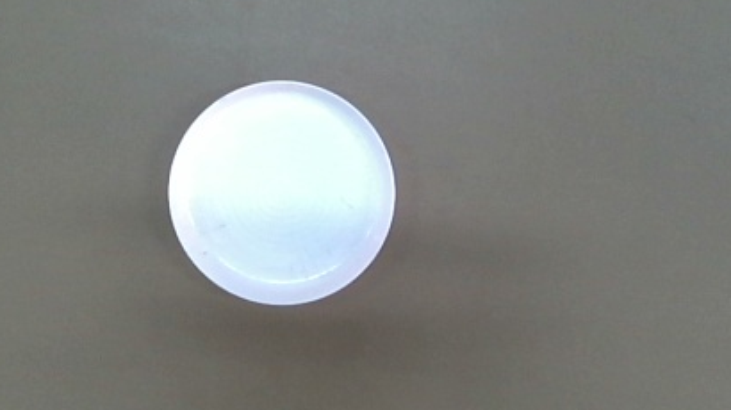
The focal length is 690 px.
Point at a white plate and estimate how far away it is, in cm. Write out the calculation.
Position in the image: (280, 186)
Edge pixels: (170, 192), (394, 192)
Size in pixels = 394 - 170 = 224 px
Physical size ≈ 18.4 cm
Depth = focal length · physical size / size in pixels = 690 · 18.4 / 224 = 56.7 cm
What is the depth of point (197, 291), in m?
0.594
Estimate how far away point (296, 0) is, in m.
0.556
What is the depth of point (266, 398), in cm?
60.7
